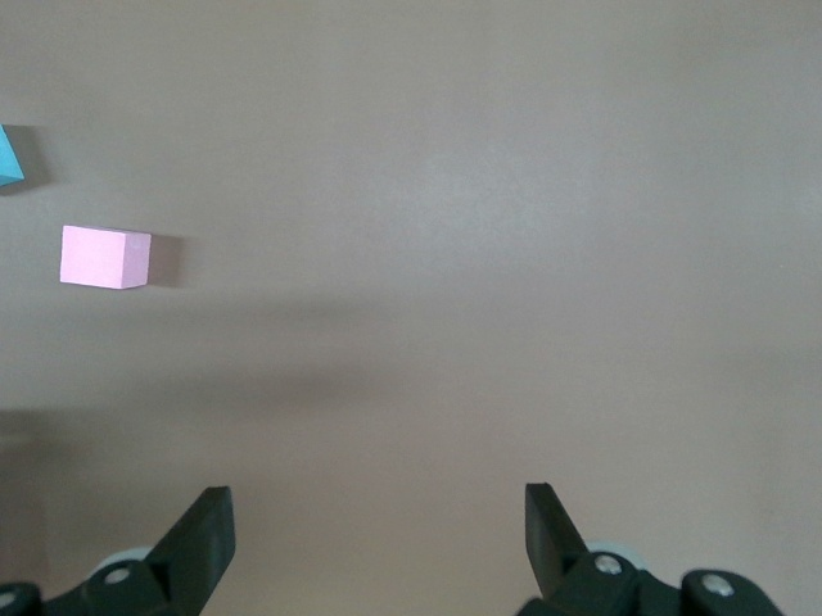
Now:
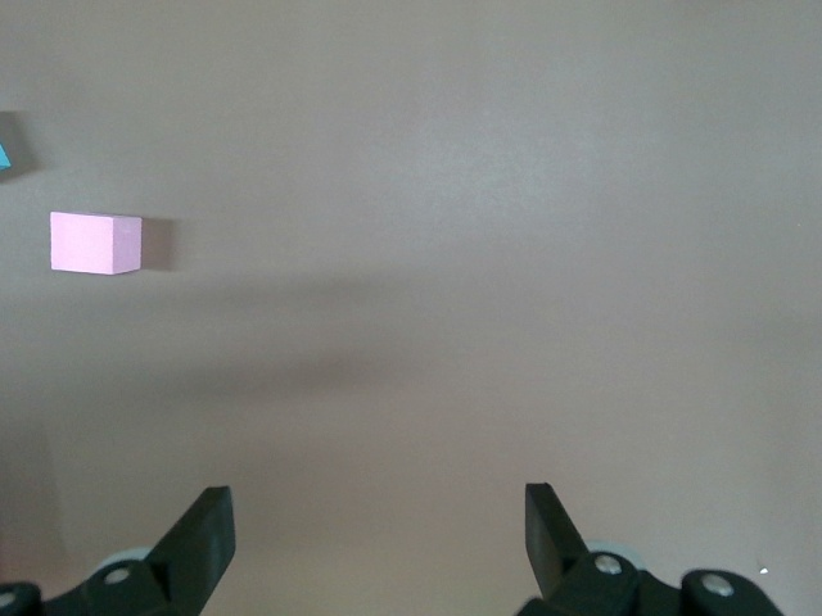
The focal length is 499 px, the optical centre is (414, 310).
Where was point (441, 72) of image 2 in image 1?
[449, 108]
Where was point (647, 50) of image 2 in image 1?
[644, 97]
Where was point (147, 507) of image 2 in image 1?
[138, 523]
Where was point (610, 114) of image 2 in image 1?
[608, 155]
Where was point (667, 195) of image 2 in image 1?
[660, 233]
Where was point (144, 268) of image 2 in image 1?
[151, 284]
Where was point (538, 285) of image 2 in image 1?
[536, 314]
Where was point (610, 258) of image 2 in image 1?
[605, 291]
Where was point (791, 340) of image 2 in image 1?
[774, 375]
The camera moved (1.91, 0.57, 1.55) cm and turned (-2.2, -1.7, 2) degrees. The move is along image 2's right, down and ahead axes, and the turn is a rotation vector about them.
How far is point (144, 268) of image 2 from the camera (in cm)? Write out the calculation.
Match in image 1: (151, 284)
Lens distortion: small
Without the rotation = (151, 284) rotated by (2.2, 1.7, -2) degrees = (168, 274)
Disparity in x = 168 - 144 = 24 px
Pixels from centre = 168 - 414 = -246 px
Depth = (focal length * move right - pixels from centre * move ahead) / disparity = (499 * 1.91 - (-246) * 1.55) / 24 = (953.09 - (-381.3)) / 24 = 1334.39 / 24 = 55.6 cm
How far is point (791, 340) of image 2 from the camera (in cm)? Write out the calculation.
Match in image 1: (774, 375)
Lens distortion: small
Without the rotation = (774, 375) rotated by (2.2, 1.7, -2) degrees = (797, 344)
Disparity in x = 797 - 791 = 6 px, too small to triangulate
Depth by eye ~ 59.7 cm
